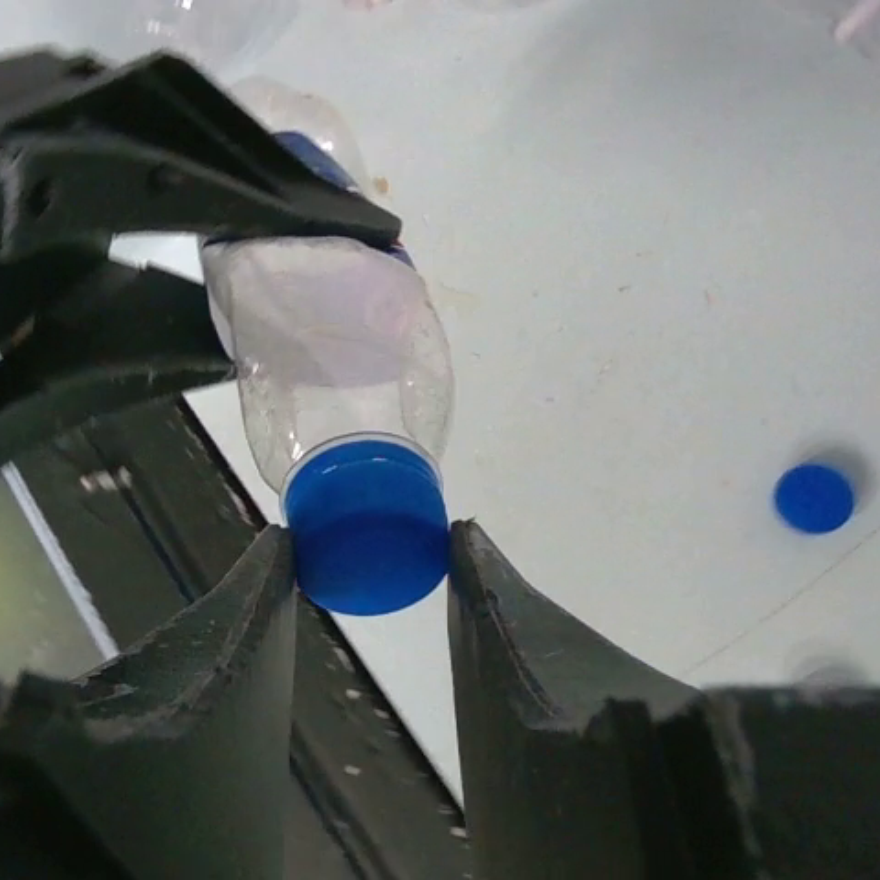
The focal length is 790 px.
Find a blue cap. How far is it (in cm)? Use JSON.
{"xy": [367, 521], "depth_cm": 13.3}
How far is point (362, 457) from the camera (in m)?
0.14
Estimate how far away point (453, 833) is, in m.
0.38
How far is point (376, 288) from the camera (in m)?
0.17
